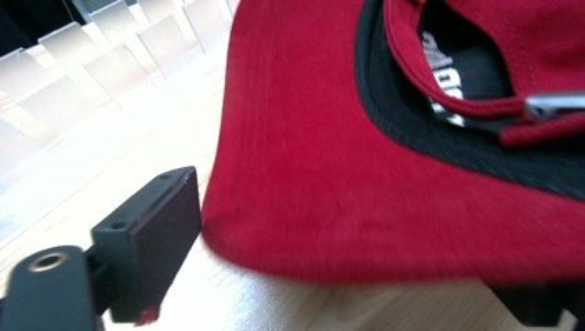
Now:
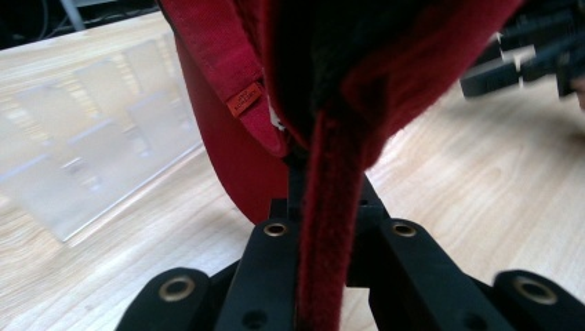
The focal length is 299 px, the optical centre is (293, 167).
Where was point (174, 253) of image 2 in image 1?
hidden
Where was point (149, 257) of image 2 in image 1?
hidden
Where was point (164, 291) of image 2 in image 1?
on the gripper
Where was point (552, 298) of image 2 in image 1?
on the gripper
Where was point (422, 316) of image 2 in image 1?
on the gripper
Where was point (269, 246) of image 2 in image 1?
on the gripper
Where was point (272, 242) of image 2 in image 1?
on the gripper
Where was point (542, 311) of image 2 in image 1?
on the gripper
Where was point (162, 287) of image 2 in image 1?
on the gripper
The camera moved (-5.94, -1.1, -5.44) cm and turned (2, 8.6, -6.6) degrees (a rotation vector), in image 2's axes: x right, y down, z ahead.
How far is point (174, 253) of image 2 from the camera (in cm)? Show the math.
Same point in image 1: hidden, so can't triangulate
Depth ≈ 19.9 cm
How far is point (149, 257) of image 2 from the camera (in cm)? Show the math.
Same point in image 1: hidden, so can't triangulate
Depth ≈ 19.6 cm
